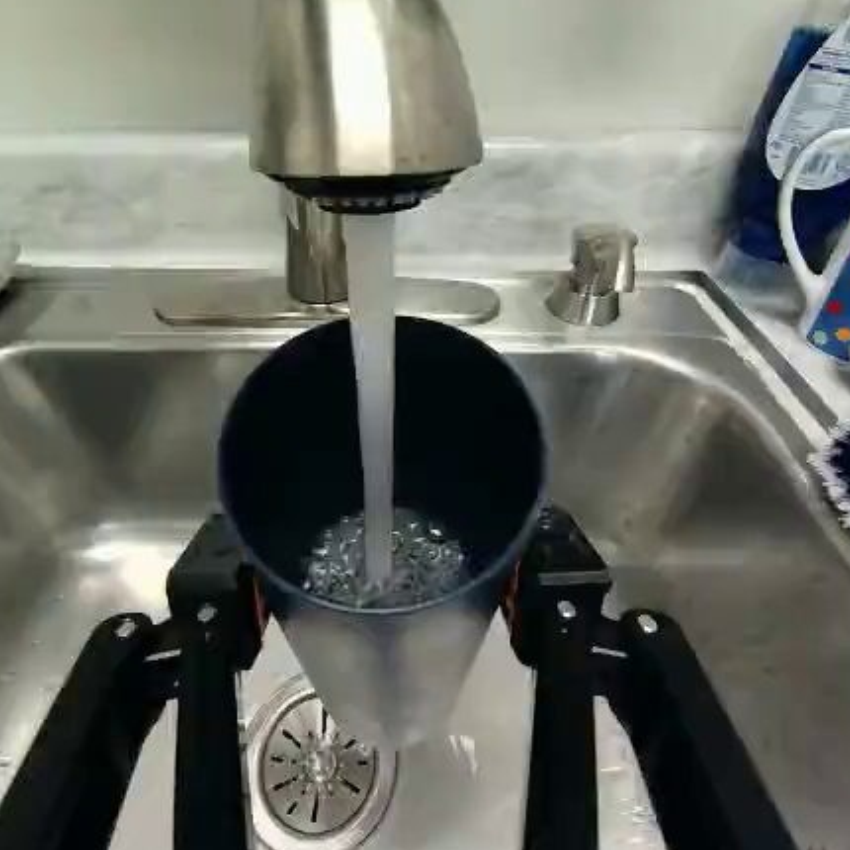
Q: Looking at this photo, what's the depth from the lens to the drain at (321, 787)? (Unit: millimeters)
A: 334
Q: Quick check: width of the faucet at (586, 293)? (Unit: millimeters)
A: 44
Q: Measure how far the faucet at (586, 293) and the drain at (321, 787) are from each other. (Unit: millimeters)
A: 401
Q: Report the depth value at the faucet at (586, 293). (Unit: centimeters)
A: 34
